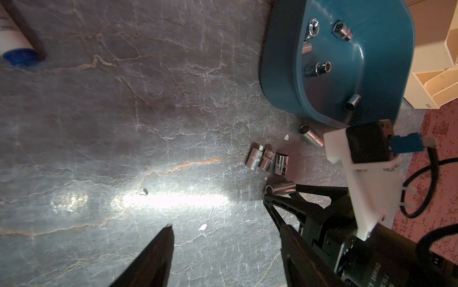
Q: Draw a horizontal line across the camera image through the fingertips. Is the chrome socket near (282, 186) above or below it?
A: The chrome socket near (282, 186) appears above the fingertips in the camera image.
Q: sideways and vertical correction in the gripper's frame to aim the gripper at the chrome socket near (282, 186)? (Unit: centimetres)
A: You'd move 7.8 cm right and 6.6 cm down.
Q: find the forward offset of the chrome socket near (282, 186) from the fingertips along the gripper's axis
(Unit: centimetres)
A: 11.3 cm along the approach axis.
